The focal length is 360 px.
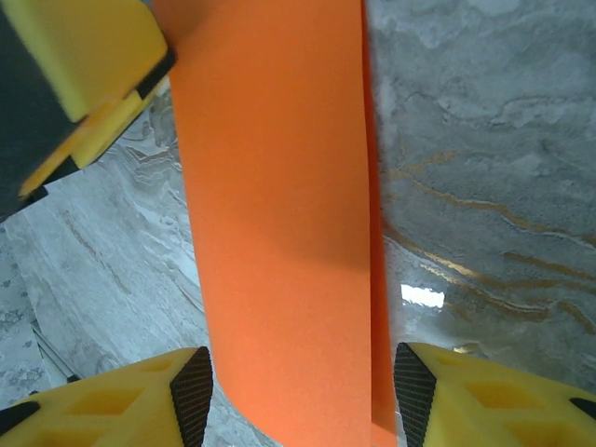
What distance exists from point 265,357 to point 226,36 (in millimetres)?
125

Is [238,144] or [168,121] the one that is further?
[168,121]

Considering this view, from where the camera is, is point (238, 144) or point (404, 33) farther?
point (238, 144)

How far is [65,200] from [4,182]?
241mm

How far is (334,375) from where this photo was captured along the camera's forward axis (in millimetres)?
130

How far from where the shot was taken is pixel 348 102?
0.10m

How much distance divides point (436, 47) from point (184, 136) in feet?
0.35

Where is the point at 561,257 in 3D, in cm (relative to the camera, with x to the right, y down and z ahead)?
(5.5, 0.7, 7.6)

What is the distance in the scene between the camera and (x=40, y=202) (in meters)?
0.35

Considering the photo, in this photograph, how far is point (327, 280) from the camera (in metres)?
0.12

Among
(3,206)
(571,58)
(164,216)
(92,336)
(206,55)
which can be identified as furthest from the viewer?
(92,336)

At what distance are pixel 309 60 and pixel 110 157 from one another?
0.16 metres

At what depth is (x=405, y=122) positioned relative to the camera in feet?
0.30

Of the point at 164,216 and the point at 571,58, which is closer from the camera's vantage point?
the point at 571,58

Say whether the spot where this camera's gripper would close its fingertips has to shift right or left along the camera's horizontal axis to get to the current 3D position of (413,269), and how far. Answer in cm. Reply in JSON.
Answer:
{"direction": "right", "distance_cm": 3.1}

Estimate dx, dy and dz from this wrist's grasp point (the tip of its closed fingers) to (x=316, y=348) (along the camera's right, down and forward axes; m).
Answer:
(0.005, 0.010, 0.039)

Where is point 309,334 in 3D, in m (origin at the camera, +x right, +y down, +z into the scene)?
(0.004, 0.041, 0.133)

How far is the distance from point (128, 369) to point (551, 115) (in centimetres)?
10.1

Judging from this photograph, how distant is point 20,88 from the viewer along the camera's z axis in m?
0.09

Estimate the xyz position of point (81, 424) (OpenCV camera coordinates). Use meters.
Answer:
(-0.035, 0.032, 0.058)

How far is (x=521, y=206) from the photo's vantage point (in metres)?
0.08

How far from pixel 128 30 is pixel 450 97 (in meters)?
0.09

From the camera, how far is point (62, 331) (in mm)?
461

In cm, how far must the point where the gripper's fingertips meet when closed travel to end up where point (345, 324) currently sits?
3.1

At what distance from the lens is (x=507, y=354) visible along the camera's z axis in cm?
9.0

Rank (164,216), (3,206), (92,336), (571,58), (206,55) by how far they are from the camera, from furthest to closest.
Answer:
(92,336) → (164,216) → (206,55) → (3,206) → (571,58)

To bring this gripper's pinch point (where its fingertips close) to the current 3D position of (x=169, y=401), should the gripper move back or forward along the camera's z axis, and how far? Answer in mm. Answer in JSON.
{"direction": "back", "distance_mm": 26}
